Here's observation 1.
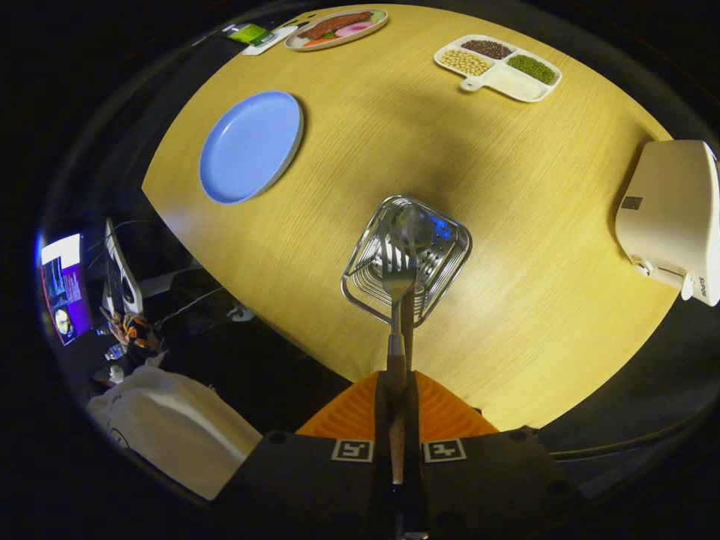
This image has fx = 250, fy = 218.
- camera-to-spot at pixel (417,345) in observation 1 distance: 28.7 cm
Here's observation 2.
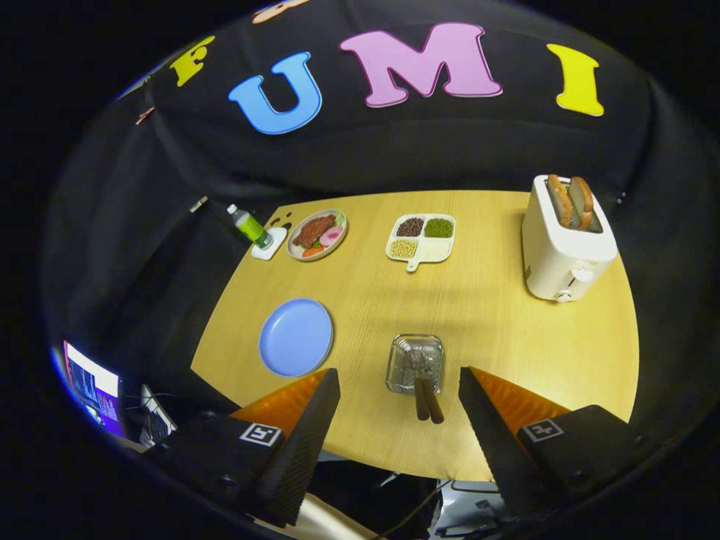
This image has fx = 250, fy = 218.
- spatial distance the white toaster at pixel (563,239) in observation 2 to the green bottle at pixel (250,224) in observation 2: 80.8 cm
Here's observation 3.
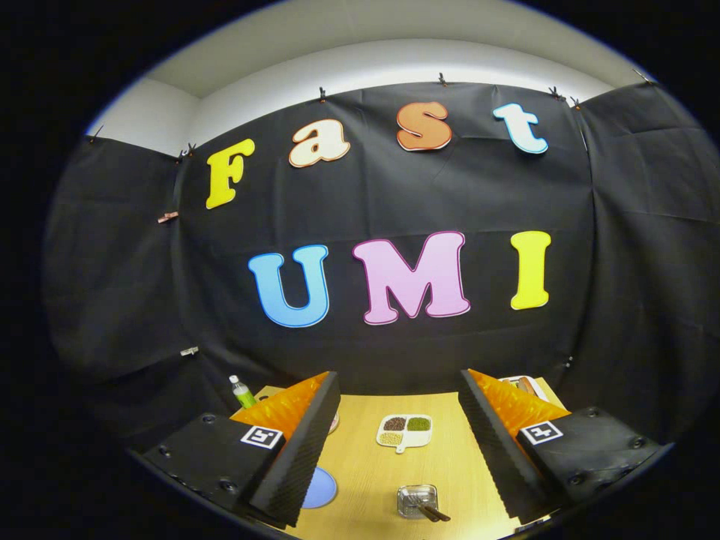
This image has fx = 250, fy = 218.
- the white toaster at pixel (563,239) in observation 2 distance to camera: 24.4 cm
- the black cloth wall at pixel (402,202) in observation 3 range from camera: 78.5 cm
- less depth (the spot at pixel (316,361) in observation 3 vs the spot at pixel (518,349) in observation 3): the spot at pixel (518,349) in observation 3
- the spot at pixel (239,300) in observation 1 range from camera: 37.4 cm
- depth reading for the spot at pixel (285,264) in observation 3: 87.8 cm
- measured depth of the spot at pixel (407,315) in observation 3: 80.0 cm
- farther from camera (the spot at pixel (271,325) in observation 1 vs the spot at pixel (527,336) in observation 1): the spot at pixel (271,325) in observation 1
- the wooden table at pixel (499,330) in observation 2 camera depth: 36.2 cm
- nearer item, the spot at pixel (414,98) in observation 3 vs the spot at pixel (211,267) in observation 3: the spot at pixel (414,98) in observation 3
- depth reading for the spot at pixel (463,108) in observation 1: 20.9 cm
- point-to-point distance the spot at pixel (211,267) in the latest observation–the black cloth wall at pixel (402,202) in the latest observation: 86.1 cm
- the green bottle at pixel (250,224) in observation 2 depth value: 73.8 cm
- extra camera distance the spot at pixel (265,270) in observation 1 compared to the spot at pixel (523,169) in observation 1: 13.2 cm
